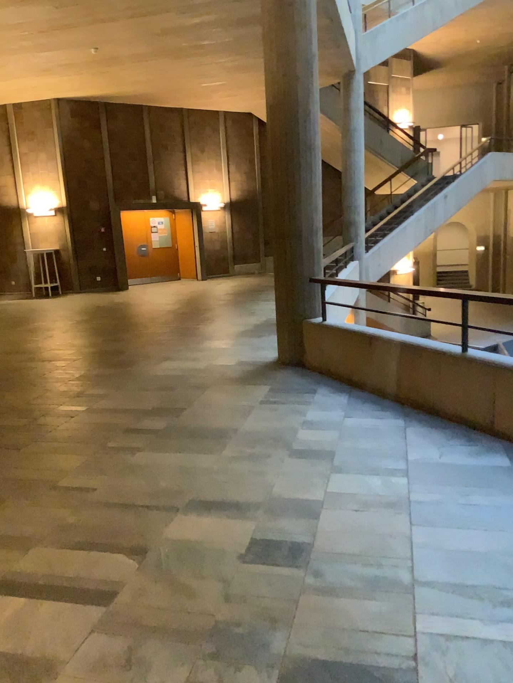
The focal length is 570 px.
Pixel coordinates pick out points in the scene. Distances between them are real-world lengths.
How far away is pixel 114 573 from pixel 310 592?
0.88 m

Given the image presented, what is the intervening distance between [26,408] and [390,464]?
10.4ft

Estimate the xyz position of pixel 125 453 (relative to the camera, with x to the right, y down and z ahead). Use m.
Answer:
(-0.89, 0.82, 3.89)

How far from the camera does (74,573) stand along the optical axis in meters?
2.56

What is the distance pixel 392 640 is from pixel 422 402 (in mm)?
2625

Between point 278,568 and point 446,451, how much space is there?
5.40ft

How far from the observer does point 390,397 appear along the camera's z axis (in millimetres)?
4797

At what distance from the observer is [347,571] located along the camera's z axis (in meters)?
2.47

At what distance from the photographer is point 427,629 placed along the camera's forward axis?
2.08 metres

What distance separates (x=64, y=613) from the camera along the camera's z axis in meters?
2.29

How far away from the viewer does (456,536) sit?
2.69 metres

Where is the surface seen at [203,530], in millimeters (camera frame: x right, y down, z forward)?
(-264, 995, 2861)

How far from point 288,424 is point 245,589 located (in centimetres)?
198

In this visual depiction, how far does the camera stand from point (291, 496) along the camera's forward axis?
3178 mm

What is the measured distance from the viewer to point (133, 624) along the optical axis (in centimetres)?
221

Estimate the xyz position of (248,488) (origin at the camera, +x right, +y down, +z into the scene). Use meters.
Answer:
(-0.04, 0.90, 3.30)

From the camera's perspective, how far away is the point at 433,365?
172 inches
